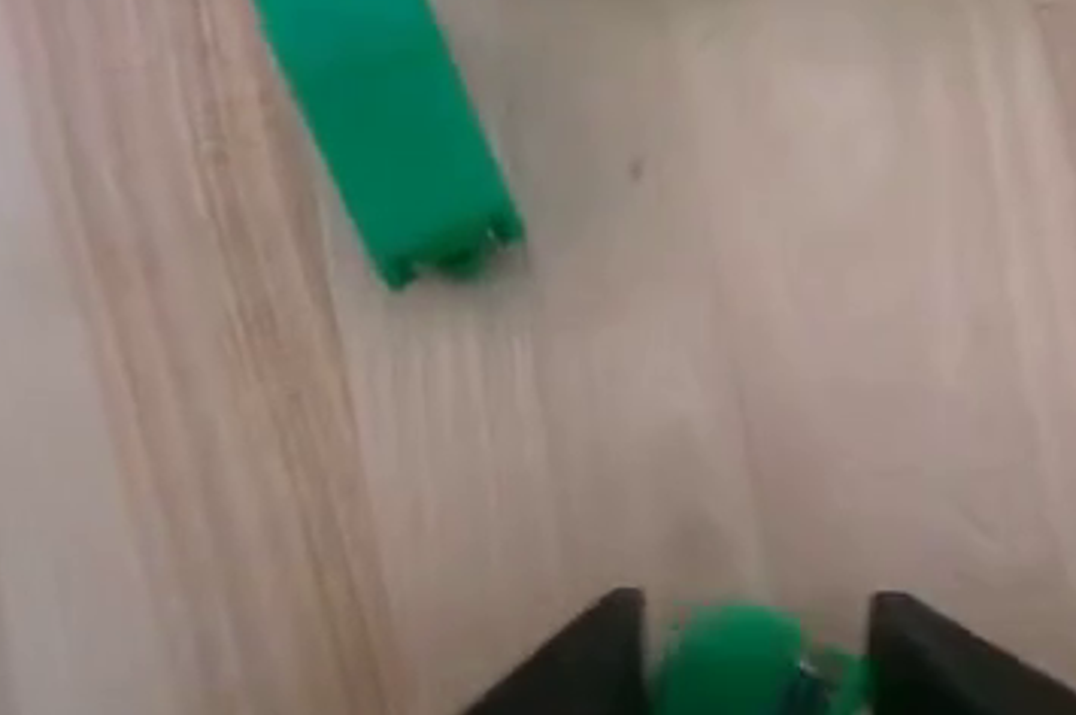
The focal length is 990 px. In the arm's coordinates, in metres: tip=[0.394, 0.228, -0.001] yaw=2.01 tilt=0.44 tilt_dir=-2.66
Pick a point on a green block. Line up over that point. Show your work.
Green block: at (353, 31)
Where the gripper would land: (773, 641)
Gap right in the image: about -0.045 m
Gap up in the image: about 0.066 m
Image right, in the arm's axes = (cos(yaw), sin(yaw)) = (cos(2.01), sin(2.01)) = (-0.425, 0.905)
Image up, in the arm's axes = (-sin(yaw), cos(yaw)) = (-0.905, -0.425)
Move = gap right * image right + gap up * image up = -0.045 * (-0.425, 0.905) + 0.066 * (-0.905, -0.425) = (-0.041, -0.069) m
New position = tip + move = (0.394, 0.228) + (-0.041, -0.069) = (0.353, 0.159) m
Distance to move = sqrt((-0.041)^2 + (-0.069)^2) = 0.080 m
Already lined up (within 0.02 m)? 0.080 >= 0.02, so no
